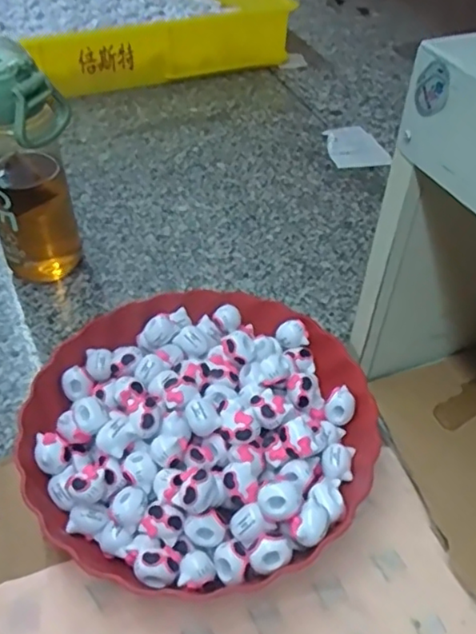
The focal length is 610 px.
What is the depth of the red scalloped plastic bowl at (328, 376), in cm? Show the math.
Opposite edges: (15, 442), (382, 442)
Physical size ≈ 26.6 cm
Size in pixels = 382 − 15 = 367 px
Distance from the camera = focal length × physical size / size in pixels = 610 × 26.6 / 367 = 44.2 cm
